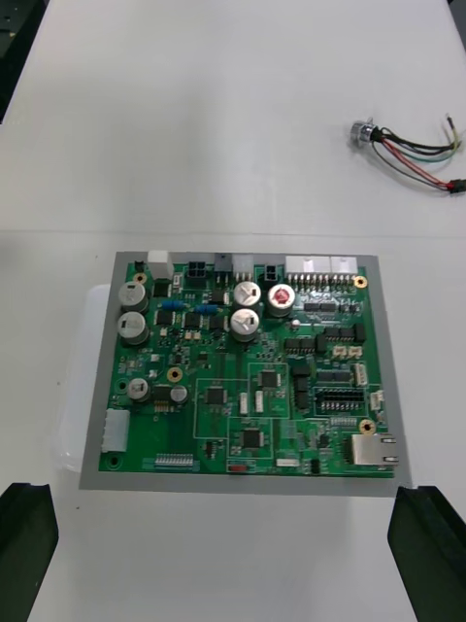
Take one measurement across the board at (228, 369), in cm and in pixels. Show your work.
True span ≈ 17.3 cm
Endpoints: (113, 366), (379, 374)
Apparent span = sqrt((379 - 113)^2 + (374 - 366)^2) = 266 px
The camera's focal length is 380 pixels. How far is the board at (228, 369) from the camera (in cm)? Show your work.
Depth = focal length * true span / apparent span = 380 * 17.3 / 266 = 24.7 cm
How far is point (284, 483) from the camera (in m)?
0.22
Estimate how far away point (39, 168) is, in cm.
51.1
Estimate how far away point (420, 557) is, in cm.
8.4
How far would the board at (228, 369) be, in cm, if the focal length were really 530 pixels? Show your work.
Depth = focal length * true span / apparent span = 530 * 17.3 / 266 = 34.5 cm
